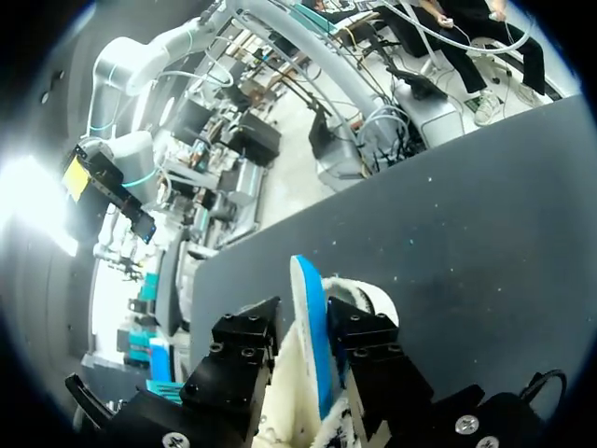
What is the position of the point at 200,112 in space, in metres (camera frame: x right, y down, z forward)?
(-1.056, -1.187, 1.544)

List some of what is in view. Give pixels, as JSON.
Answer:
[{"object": "blue-edged insole", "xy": [313, 328]}]

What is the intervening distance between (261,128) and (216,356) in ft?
7.56

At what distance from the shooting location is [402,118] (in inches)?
29.72

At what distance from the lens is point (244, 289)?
1.077ft

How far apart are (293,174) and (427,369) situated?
172.8cm

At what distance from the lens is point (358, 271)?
19.0 cm

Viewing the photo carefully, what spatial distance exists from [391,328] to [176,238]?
148.2cm

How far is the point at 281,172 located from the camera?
6.169ft

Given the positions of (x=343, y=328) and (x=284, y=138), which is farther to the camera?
(x=284, y=138)

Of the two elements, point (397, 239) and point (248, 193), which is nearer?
point (397, 239)

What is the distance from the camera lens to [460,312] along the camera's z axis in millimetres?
108

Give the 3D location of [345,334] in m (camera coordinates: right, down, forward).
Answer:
(0.017, 0.044, 0.073)

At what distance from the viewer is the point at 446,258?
0.13 meters

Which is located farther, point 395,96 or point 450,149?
point 395,96

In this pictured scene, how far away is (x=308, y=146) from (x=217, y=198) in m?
1.24

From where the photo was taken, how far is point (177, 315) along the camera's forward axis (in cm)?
91.3

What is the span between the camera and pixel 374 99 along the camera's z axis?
75.4 cm
